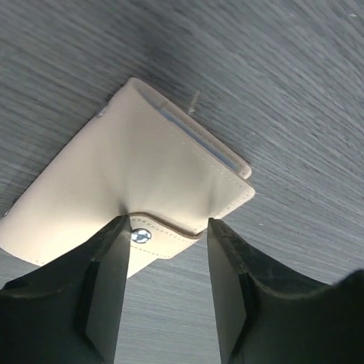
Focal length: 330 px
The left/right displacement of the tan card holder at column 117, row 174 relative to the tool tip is 0.020 m left.
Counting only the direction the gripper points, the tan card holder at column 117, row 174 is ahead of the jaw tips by 0.008 m.
